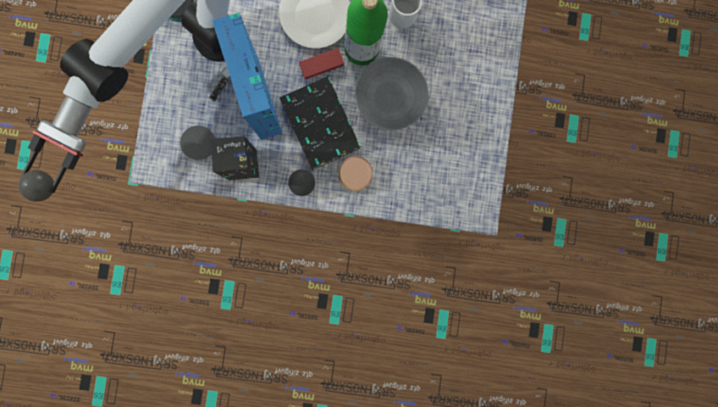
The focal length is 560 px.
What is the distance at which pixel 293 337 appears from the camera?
202.6 cm

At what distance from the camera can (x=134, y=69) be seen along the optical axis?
2.042m

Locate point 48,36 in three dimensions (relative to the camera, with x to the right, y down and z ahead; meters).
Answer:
(-1.117, -0.599, 2.032)

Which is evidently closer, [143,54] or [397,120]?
[397,120]

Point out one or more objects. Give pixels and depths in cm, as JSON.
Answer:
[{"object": "ball", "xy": [301, 182], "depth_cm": 135.0}, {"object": "book", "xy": [320, 123], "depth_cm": 139.6}, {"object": "bowl", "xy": [391, 93], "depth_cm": 143.5}, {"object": "can", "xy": [355, 173], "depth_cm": 138.9}]

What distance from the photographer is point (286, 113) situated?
1394mm

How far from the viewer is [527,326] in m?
2.071

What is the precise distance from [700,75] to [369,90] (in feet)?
4.850

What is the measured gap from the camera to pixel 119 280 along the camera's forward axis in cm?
200.4

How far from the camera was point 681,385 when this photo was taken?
209.0 cm

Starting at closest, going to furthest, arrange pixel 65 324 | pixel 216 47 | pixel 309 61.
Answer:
1. pixel 216 47
2. pixel 309 61
3. pixel 65 324

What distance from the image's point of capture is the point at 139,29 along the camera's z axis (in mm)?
1119

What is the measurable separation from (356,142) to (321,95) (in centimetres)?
14.4

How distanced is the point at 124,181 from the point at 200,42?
0.842 m

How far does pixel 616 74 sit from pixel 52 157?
209.5 centimetres

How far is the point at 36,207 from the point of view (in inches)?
78.80

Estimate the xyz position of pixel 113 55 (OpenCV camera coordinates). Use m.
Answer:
(-0.494, -0.298, 1.139)
